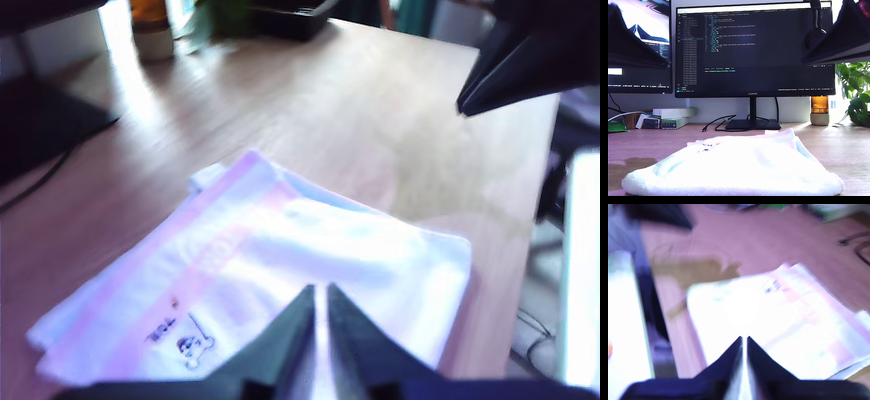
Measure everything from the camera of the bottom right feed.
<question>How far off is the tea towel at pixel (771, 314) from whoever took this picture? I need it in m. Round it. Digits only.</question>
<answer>0.32</answer>
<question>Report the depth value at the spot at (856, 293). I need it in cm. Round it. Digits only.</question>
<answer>34</answer>
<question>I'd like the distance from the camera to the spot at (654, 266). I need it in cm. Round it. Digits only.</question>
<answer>45</answer>
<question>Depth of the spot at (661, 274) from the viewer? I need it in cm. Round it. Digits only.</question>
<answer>43</answer>
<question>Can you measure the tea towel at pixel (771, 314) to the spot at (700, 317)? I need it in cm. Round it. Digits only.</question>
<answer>13</answer>
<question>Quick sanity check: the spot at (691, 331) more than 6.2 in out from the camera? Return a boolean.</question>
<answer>true</answer>
